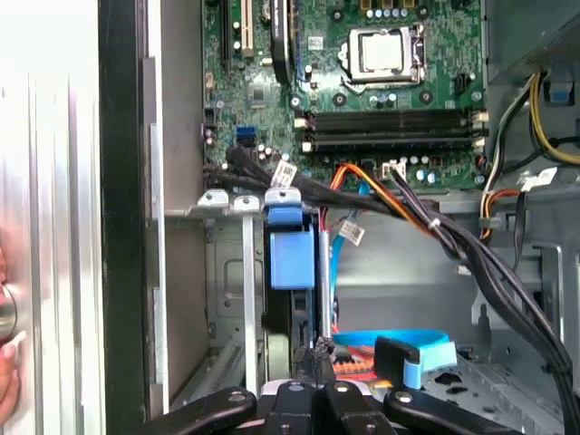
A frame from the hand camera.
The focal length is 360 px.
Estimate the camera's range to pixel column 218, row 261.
about 13.0 in
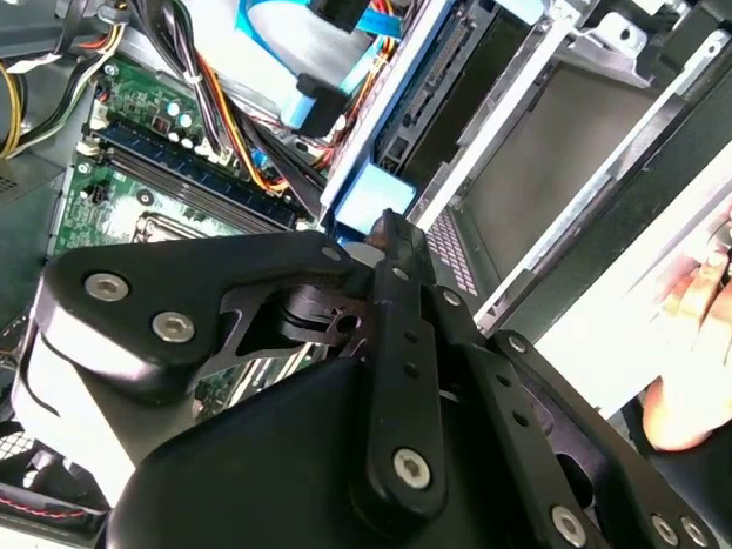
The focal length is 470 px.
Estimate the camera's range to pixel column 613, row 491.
about 3.5 in
